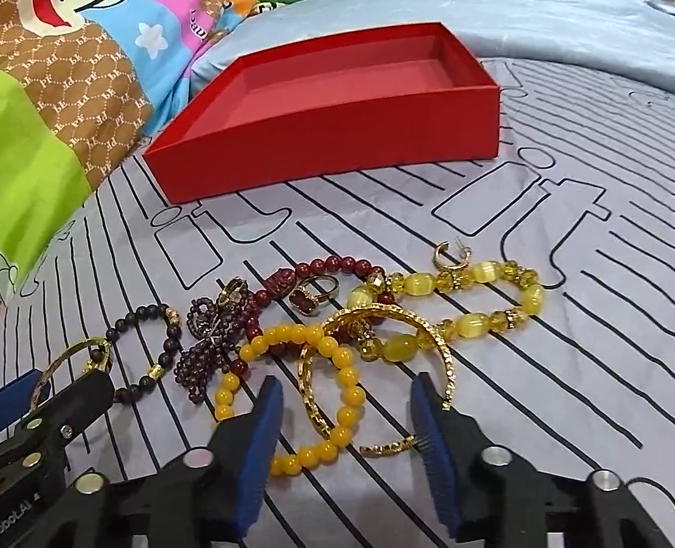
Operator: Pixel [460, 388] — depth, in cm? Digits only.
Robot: 13
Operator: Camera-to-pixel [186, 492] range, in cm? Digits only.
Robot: 6
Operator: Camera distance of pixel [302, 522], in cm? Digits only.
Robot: 11
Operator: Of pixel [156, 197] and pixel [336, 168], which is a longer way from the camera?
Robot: pixel [156, 197]
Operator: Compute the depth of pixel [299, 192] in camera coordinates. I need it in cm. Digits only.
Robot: 24
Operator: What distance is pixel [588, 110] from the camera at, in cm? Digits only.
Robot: 25
